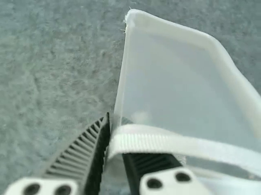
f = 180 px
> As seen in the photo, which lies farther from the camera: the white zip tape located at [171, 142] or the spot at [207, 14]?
The spot at [207, 14]
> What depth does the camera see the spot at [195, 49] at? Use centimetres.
Approx. 27 cm
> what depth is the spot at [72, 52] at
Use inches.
Approx. 9 in
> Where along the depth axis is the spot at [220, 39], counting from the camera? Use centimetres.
Approx. 28 cm
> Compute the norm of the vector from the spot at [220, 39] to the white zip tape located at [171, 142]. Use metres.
Approx. 0.24 m
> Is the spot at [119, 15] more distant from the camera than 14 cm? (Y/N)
Y
